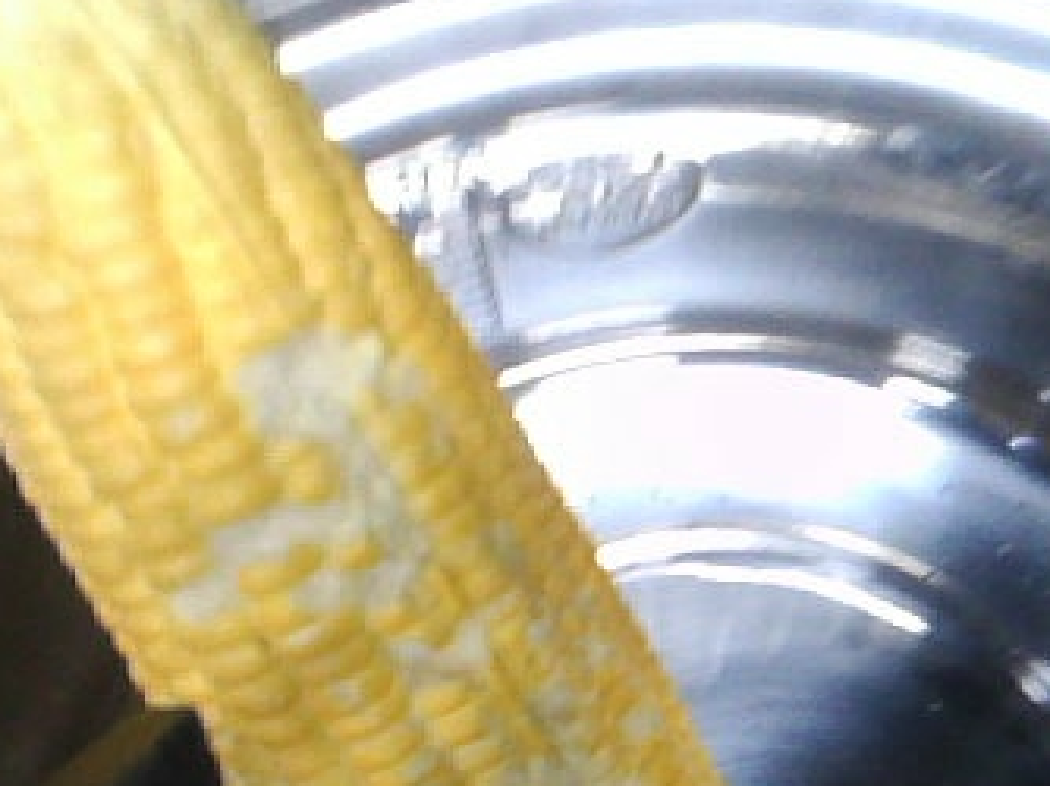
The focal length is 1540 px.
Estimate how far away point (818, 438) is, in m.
0.246
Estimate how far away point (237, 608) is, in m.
0.129
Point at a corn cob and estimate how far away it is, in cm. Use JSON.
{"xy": [249, 419], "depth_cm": 12.3}
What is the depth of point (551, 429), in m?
0.242
